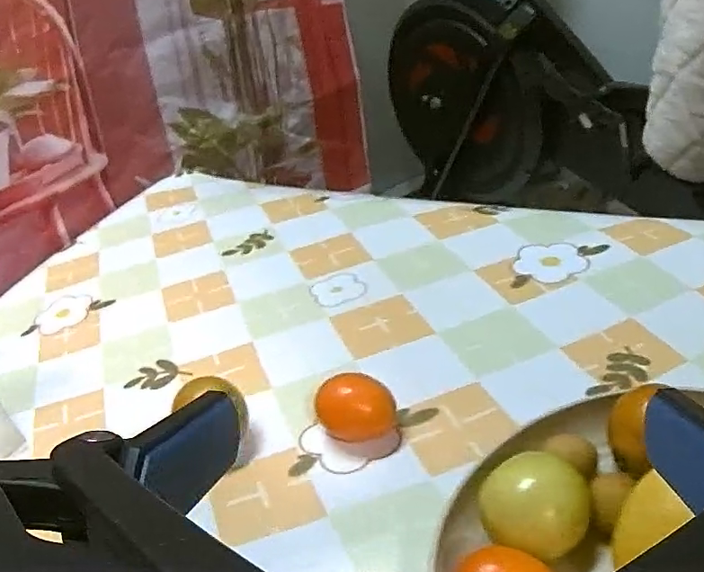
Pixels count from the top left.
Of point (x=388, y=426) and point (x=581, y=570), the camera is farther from point (x=388, y=426).
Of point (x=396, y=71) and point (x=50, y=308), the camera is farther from point (x=396, y=71).
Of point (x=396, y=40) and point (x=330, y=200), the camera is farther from point (x=396, y=40).
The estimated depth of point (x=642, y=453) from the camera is twenty-seven centimetres.
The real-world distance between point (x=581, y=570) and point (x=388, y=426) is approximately thirteen centimetres.
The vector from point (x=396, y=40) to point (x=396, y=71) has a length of eight centimetres.
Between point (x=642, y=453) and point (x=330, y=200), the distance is forty-two centimetres.
